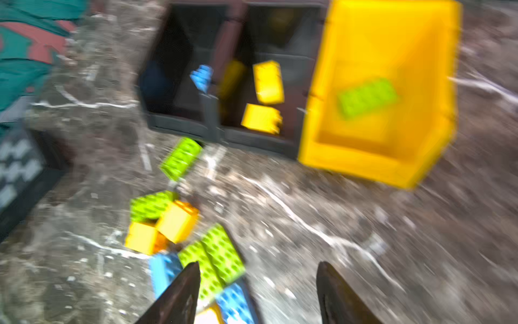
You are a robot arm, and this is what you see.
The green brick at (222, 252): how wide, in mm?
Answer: 36
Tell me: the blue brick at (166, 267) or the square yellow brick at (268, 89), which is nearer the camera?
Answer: blue brick
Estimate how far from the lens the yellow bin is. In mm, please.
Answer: 229
